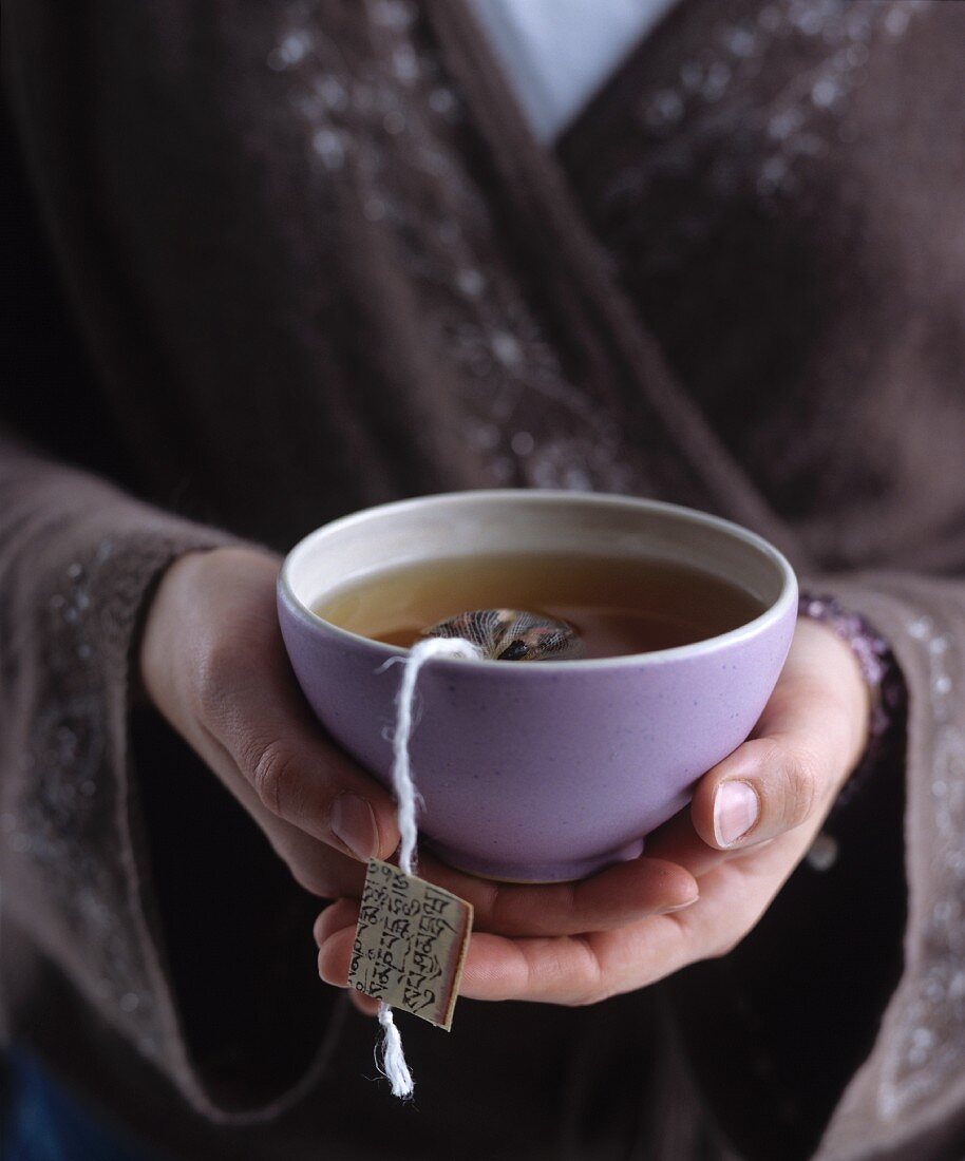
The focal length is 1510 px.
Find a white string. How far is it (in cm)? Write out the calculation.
Location: (408, 819)
Opposite edges: (394, 1093), (429, 638)
Size in the image = sqrt((429 - 394)**2 + (1093 - 638)**2) = 456 px
Actual size ~ 9.6 cm
Depth = focal length * actual size / size in the image = 1510 * 9.6 / 456 = 31.8 cm
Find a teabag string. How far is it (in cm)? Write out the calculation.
Location: (450, 643)
Opposite edges: (376, 1065), (488, 608)
Size in the image = sqrt((488 - 376)**2 + (1065 - 608)**2) = 471 px
Actual size ~ 10.4 cm
Depth = focal length * actual size / size in the image = 1510 * 10.4 / 471 = 33.3 cm
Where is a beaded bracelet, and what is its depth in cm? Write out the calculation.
Location: (872, 673)
Opposite edges: (833, 596), (865, 780)
Size in the image = sqrt((865 - 833)**2 + (780 - 596)**2) = 187 px
Actual size ~ 5.4 cm
Depth = focal length * actual size / size in the image = 1510 * 5.4 / 187 = 43.6 cm
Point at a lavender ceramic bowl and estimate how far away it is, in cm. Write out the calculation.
Location: (540, 717)
Opposite edges: (292, 661), (767, 699)
Size in the image = sqrt((767 - 292)**2 + (699 - 661)**2) = 477 px
Actual size ~ 10.1 cm
Depth = focal length * actual size / size in the image = 1510 * 10.1 / 477 = 32.0 cm
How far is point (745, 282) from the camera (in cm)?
56.0
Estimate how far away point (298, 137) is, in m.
0.558
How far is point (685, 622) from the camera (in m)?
0.365
